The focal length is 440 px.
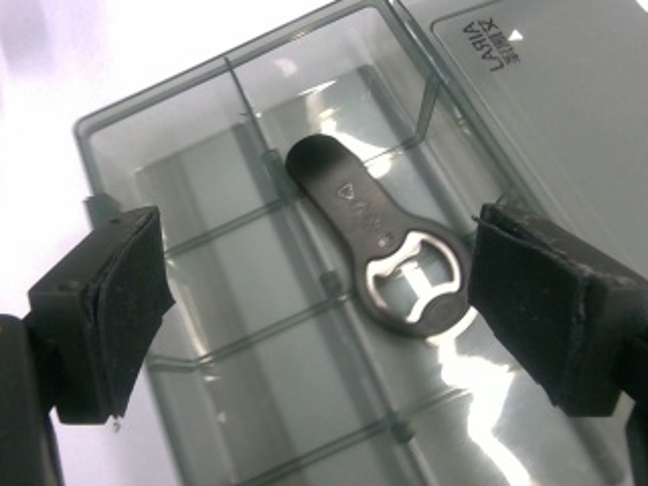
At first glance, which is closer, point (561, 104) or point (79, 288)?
point (79, 288)

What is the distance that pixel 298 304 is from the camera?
0.176 metres

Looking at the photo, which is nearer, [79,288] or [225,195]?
[79,288]

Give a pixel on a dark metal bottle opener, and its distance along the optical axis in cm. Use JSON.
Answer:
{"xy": [375, 237], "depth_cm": 17.6}

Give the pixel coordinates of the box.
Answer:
(193, 96)

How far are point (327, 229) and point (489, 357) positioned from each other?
7.8cm

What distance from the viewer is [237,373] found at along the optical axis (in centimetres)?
17.0

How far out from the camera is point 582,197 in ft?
0.571

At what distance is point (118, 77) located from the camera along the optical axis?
219mm

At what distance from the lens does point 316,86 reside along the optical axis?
20.5cm

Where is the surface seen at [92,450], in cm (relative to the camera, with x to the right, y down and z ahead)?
(-9.1, 8.1, 16.4)

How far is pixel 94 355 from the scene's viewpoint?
0.220ft

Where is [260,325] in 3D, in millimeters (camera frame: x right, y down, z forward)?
(-26, 33, 175)

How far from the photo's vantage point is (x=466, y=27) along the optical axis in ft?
0.655

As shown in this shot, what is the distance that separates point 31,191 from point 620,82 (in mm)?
266

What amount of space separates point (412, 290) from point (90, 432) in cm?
13.8

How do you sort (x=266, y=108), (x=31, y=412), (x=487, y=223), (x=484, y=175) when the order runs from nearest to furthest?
(x=31, y=412) → (x=487, y=223) → (x=484, y=175) → (x=266, y=108)

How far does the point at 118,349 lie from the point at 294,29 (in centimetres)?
15.6

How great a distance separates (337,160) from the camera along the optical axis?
18.6 cm
